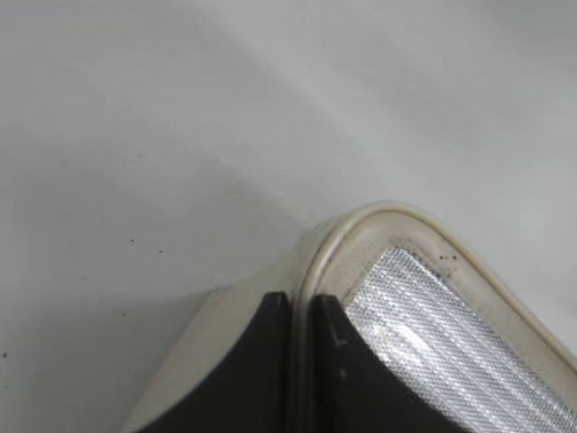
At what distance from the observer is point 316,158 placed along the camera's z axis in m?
0.282

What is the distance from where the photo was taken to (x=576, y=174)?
379 mm

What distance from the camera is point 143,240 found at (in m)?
0.229

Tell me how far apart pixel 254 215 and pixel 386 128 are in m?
0.120

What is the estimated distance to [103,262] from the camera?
0.219 metres

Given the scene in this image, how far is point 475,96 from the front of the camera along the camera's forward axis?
1.167 ft

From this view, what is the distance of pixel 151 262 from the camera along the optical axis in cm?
22.7

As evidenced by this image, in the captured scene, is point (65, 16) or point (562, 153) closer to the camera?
point (65, 16)

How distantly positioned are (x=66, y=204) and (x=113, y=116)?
53 mm

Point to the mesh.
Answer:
[451, 335]

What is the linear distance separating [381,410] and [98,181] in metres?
0.199

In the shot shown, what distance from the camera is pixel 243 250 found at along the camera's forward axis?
248 mm

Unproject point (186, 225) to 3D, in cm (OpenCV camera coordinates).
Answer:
(-5.5, 1.3, 23.9)

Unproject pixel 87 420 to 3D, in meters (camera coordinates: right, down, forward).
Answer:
(-0.090, 0.097, 0.199)

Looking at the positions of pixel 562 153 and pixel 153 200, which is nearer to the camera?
pixel 153 200

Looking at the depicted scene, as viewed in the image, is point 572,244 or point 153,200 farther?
point 572,244

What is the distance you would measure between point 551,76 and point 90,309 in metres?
0.415

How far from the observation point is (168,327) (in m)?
0.222
